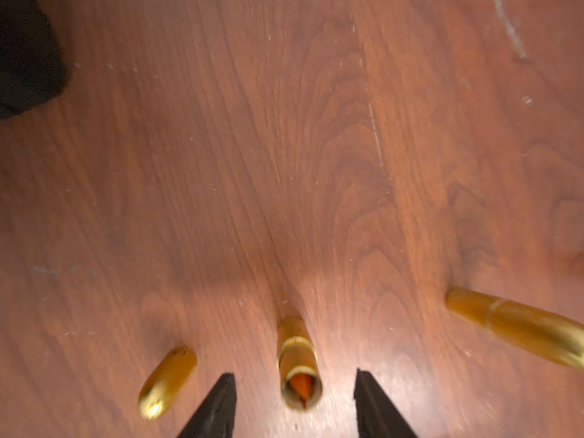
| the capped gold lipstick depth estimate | 0.117m |
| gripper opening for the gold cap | 0.016m |
